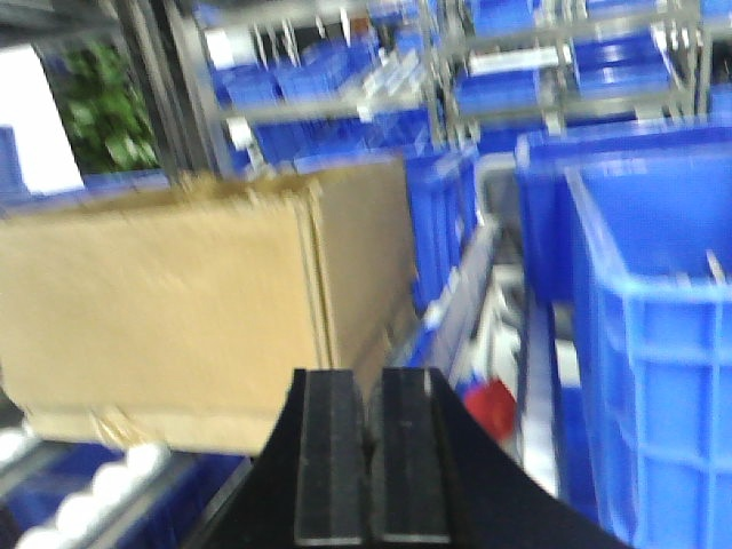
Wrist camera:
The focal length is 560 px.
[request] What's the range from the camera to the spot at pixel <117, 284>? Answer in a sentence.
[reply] From where the picture was taken, the spot at pixel <117, 284> is about 42.7 cm away.
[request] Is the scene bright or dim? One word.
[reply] Bright
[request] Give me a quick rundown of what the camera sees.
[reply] A tan cardboard box sits on the left by some white rollers, with a blue plastic bin on the right. More blue bins fill racks in the background, and a small red object is visible between the box and the bin. Dark gripper fingers poke in at the bottom.
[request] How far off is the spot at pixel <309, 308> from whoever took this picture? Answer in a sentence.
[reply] The estimated depth of the spot at pixel <309, 308> from the camera is 40.0 cm.
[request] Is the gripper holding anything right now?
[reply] No, there's nothing held between the dark fingers.
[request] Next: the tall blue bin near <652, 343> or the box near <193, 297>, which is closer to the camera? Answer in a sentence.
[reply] Weighing the tall blue bin near <652, 343> against the box near <193, 297> for camera distance, the nearer is the tall blue bin.
